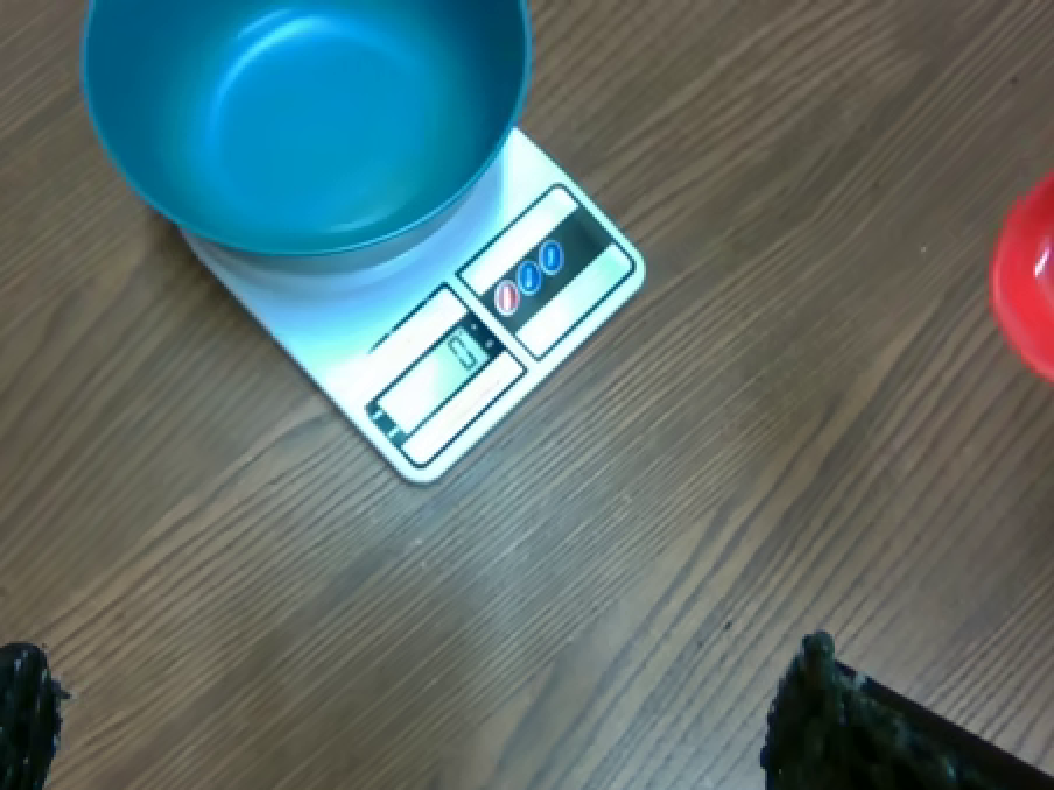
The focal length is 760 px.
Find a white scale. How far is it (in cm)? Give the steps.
Location: (427, 325)
Edges: (304, 368), (540, 149)
Size in pixels = sqrt((540 - 304)^2 + (368 - 149)^2) = 322 px
Actual size ≈ 15.1 cm
Depth = focal length * actual size / size in pixels = 760 * 15.1 / 322 = 35.6 cm
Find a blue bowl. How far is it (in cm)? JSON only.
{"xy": [308, 117], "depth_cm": 34.2}
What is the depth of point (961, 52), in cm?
39.3
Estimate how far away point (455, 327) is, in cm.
34.3
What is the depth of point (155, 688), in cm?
33.2
